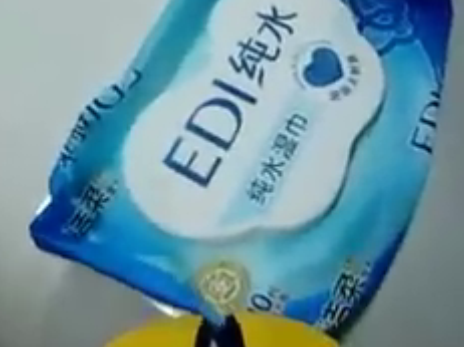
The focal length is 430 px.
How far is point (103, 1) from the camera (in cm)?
20.8
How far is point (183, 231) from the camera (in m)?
0.132
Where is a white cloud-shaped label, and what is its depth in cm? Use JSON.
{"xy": [244, 145], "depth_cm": 14.0}
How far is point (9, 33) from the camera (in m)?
0.208
